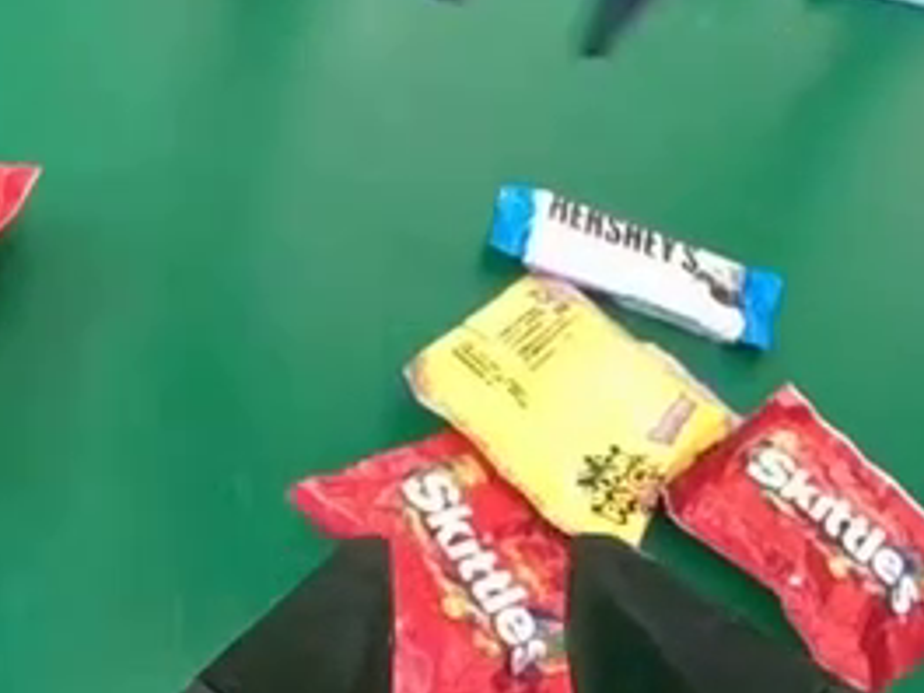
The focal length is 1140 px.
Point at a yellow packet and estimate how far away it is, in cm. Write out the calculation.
Location: (586, 414)
Opposite edges: (473, 314), (660, 484)
Size in the image = sqrt((660 - 473)^2 + (484 - 314)^2) = 253 px
Physical size: about 7.1 cm
Depth = focal length * physical size / size in the image = 1140 * 7.1 / 253 = 32.0 cm
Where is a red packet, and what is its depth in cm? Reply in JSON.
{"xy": [883, 589], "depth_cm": 31.1}
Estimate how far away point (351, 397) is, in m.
0.314
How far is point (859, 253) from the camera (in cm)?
39.7
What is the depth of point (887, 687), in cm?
30.7
